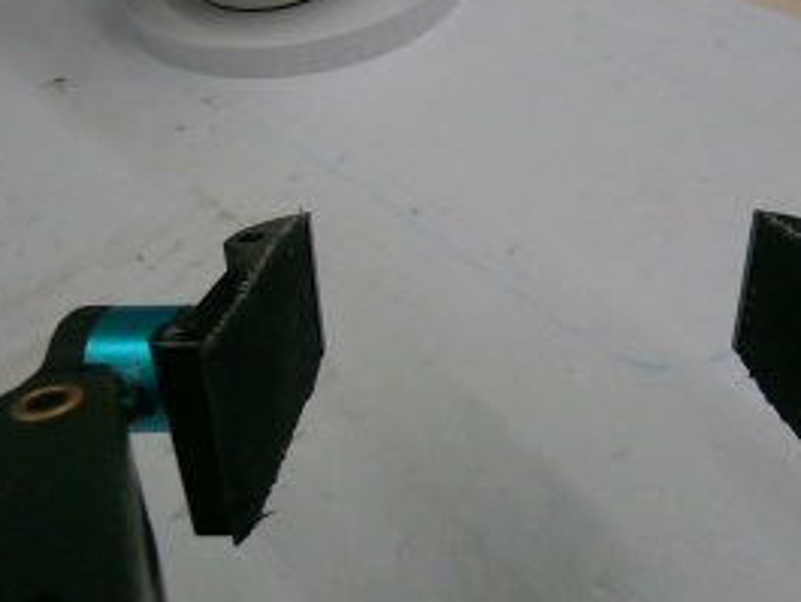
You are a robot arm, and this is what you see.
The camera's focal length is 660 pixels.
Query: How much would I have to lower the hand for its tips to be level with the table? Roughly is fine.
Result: 6 centimeters
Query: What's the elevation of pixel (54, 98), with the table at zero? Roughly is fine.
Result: 0 centimeters
